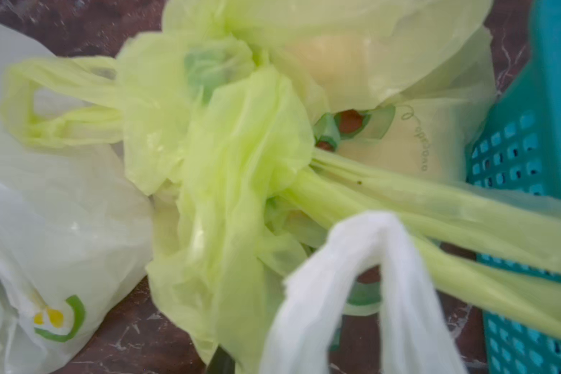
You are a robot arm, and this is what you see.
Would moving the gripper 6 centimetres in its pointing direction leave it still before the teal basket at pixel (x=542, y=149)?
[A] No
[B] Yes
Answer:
A
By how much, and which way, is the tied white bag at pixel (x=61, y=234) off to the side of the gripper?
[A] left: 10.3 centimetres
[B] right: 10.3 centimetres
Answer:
A
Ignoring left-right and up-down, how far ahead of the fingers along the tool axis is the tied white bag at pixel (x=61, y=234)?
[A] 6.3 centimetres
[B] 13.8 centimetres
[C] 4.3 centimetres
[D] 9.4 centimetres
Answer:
C
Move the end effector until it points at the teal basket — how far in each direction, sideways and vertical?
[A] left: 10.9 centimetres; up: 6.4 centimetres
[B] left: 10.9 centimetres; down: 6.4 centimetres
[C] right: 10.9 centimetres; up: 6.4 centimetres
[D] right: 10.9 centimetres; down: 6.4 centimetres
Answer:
C
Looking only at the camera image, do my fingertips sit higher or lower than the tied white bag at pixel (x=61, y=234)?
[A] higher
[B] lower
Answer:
B
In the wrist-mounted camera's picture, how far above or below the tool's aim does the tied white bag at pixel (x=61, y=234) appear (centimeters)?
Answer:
Up: 2.0 centimetres.
